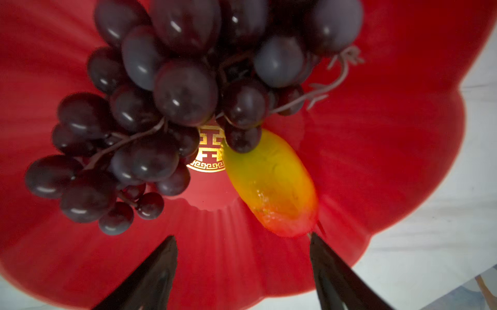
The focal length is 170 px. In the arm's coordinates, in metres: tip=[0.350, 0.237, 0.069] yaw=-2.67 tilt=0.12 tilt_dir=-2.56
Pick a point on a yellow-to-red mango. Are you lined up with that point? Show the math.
Yellow-to-red mango: pixel (271, 182)
Where the gripper would land: (232, 182)
Gap right in the image ≈ 0.017 m
Gap up in the image ≈ 0.032 m
Image right, in the arm's axes = (cos(yaw), sin(yaw)) = (cos(-2.67), sin(-2.67)) = (-0.891, -0.454)
Image up, in the arm's axes = (-sin(yaw), cos(yaw)) = (0.454, -0.891)
Move = gap right × image right + gap up × image up = 0.017 × (-0.891, -0.454) + 0.032 × (0.454, -0.891) = (-0.001, -0.036) m
Target = tip + move = (0.350, 0.237) + (-0.001, -0.036) = (0.349, 0.201) m
Distance to move = √((-0.001)² + (-0.036)²) = 0.036 m
Lined up (within 0.02 m)? 0.036 ≥ 0.02, so no
